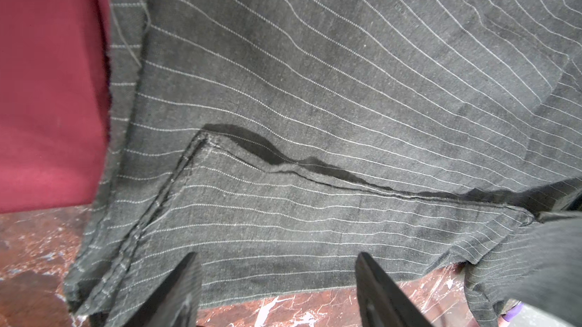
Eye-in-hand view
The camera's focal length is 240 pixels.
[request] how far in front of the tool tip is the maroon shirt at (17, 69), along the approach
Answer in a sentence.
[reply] The axial distance from the jaws to the maroon shirt at (17, 69) is 17 mm.
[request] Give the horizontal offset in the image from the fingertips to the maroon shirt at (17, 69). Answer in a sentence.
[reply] With respect to the gripper tips, the lateral displacement of the maroon shirt at (17, 69) is 85 mm left.
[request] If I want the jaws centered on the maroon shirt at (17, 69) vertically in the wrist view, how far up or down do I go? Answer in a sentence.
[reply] To line the gripper up with the maroon shirt at (17, 69) in its own frame, it must move 71 mm up.
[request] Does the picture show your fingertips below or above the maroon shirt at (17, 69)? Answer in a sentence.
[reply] In the picture, the fingertips are below the maroon shirt at (17, 69).
